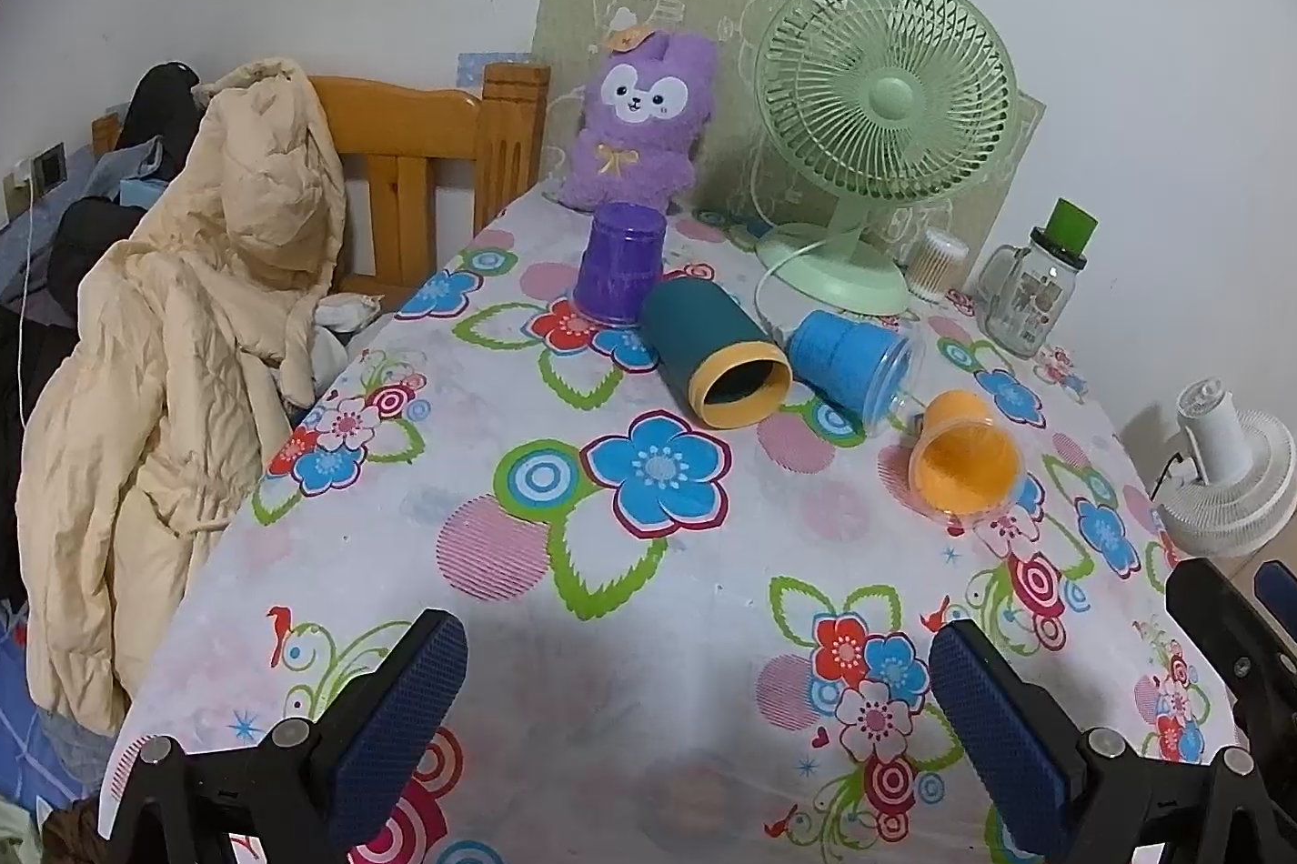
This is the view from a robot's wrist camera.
To tow the purple plush toy over to the blue cup located at (857, 364), which way should the robot drag it, left or right? Right
Cropping in from just one edge, from which edge, top or bottom, would the orange cup located at (968, 466) survive longer than the purple plush toy? Top
In a NumPy image array indexed as img[row, col] with row 0 at the top, is the row index of the orange cup located at (968, 466) larger than that of the purple plush toy? Yes
A person stands opposite the camera, facing it. Is 'reach left from the green desk fan' the right advice for getting the purple plush toy? No
If you flipped this picture across its vertical axis, on which side of the green desk fan would the purple cup located at (619, 273) be: right or left? Right
A vertical line sweeps across the photo from right to left. Which does it reach last, the blue cup located at (857, 364) or the purple cup located at (619, 273)? The purple cup
